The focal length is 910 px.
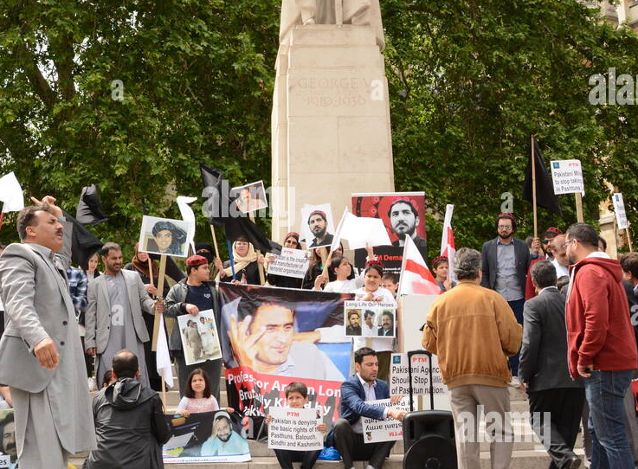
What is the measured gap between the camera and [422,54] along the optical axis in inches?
1045

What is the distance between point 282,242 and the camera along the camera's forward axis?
1464 cm

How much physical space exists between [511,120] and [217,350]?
1539 cm

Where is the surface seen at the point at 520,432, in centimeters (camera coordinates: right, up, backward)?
(221, -218, -1017)

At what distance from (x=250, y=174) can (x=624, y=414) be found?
52.2ft

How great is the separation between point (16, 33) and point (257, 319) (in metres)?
11.5

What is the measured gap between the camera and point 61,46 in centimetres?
2019

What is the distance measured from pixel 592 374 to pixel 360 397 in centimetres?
272

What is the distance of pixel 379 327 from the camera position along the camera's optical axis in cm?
977

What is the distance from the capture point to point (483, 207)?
23.4 metres

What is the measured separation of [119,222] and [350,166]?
7.12m

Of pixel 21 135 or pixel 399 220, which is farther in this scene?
pixel 21 135

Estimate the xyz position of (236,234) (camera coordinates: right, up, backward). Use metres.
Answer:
(-1.12, 0.01, -12.29)

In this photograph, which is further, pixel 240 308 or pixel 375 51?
pixel 375 51

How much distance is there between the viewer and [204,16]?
21347mm

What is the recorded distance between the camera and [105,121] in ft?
61.6

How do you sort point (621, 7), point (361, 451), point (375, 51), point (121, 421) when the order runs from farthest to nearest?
point (621, 7) → point (375, 51) → point (361, 451) → point (121, 421)

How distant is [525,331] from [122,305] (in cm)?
437

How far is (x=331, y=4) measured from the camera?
15.7m

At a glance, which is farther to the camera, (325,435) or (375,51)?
(375,51)

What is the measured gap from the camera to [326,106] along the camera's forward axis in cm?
1503

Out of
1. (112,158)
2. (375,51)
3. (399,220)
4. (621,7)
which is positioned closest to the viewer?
(399,220)

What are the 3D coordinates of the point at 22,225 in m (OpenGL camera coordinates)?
(-1.91, 0.06, -5.72)
